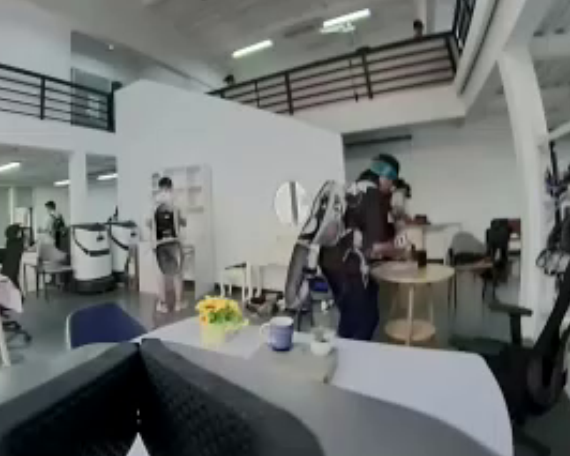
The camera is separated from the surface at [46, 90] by 4.02 m.
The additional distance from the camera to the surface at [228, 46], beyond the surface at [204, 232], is 3.83 m.
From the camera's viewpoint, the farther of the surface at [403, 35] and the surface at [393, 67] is the surface at [403, 35].
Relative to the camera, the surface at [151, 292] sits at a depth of 4.81 m.
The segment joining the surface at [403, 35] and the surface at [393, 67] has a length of 3.64 m.
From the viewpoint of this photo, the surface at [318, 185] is 4.28 m away.
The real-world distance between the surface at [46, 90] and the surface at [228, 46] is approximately 5.90 m.
